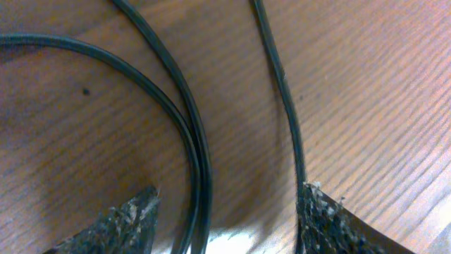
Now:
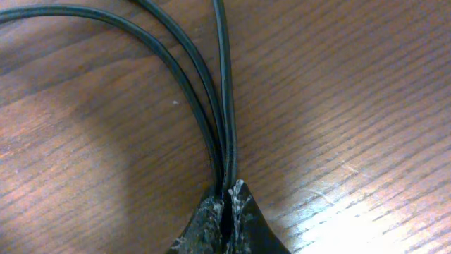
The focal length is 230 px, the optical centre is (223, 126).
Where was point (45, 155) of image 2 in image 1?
out of view
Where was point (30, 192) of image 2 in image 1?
out of view
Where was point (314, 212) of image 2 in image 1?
out of view
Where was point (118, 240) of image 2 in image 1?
out of view
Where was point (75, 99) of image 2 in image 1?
out of view
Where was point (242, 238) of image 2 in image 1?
on the gripper
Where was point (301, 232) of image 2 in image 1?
out of view
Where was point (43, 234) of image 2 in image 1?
out of view
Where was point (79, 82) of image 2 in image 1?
out of view
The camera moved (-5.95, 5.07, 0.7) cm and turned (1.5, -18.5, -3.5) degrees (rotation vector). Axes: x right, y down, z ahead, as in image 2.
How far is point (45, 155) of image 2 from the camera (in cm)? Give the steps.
Match in image 1: out of view, so can't triangulate
Depth by eye ≈ 9.9 cm
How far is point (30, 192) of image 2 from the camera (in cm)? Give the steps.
Match in image 1: out of view, so can't triangulate
Depth by eye ≈ 9.9 cm
